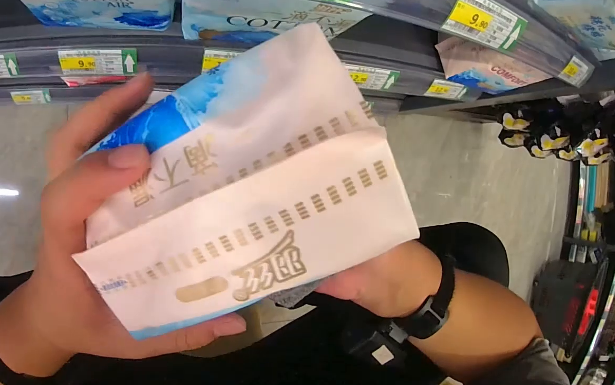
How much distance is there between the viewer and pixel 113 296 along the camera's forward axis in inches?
4.13

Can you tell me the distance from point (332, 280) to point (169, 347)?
12.4cm

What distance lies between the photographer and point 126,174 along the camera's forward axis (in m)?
0.093

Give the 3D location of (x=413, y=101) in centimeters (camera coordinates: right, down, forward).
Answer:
(25.5, -20.0, 71.1)

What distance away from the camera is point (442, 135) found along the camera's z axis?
0.952 m

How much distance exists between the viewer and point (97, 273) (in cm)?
10.2

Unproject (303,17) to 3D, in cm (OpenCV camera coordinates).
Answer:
(0.1, -14.2, 23.8)

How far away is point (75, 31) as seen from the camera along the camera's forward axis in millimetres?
239

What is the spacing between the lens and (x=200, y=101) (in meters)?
0.100

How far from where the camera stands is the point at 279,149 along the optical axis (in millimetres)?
92

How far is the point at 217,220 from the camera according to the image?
94mm

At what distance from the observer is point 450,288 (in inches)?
9.91

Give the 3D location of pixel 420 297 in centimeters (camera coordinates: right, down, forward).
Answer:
(9.3, 8.5, 24.2)
